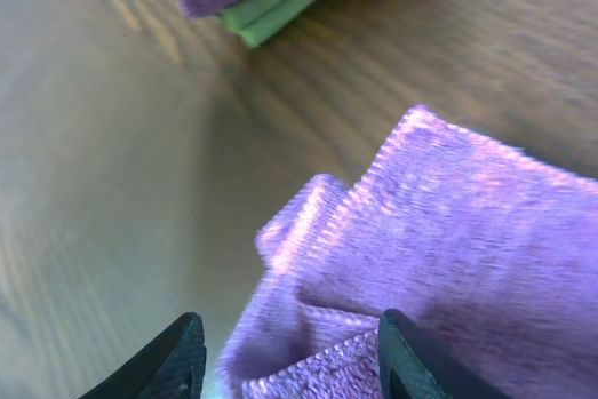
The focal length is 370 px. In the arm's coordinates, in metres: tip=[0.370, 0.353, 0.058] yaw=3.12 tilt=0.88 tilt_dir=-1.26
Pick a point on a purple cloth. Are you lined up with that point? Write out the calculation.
Purple cloth: pixel (475, 239)
Going straight down, the gripper lands at: (336, 345)
Gap right in the image ≈ 0.054 m
Gap up in the image ≈ 0.037 m
Image right, in the arm's axes = (cos(yaw), sin(yaw)) = (cos(3.12), sin(3.12)) = (-1.000, 0.022)
Image up, in the arm's axes = (-sin(yaw), cos(yaw)) = (-0.022, -1.000)
Move = gap right × image right + gap up × image up = 0.054 × (-1.000, 0.022) + 0.037 × (-0.022, -1.000) = (-0.055, -0.036) m
Target = tip + move = (0.370, 0.353) + (-0.055, -0.036) = (0.315, 0.317) m
Distance to move = √((-0.055)² + (-0.036)²) = 0.066 m
Lined up (within 0.02 m)? 0.066 ≥ 0.02, so no
